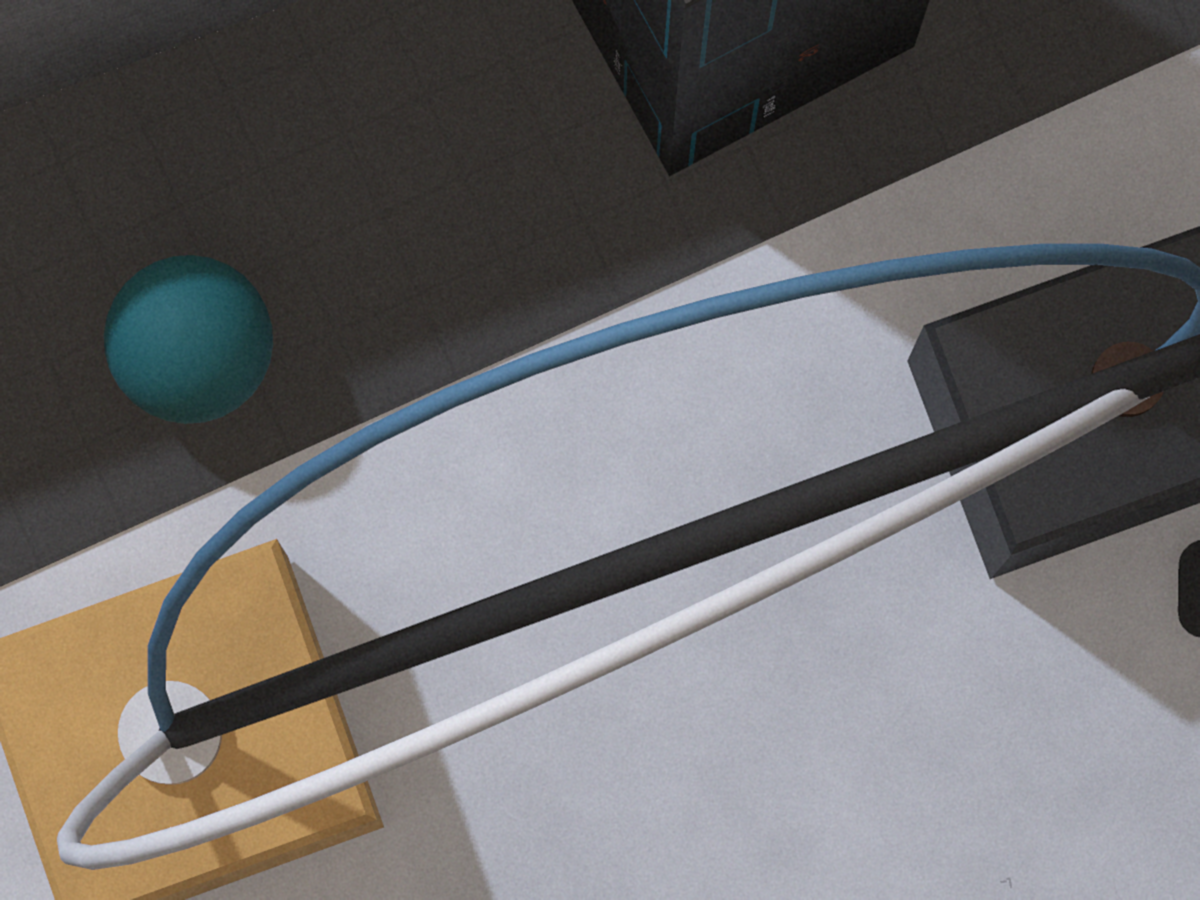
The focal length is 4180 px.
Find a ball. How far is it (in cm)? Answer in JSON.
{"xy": [188, 339], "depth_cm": 104.0}
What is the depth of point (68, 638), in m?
1.03
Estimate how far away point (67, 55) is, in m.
1.06
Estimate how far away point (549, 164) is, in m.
1.09
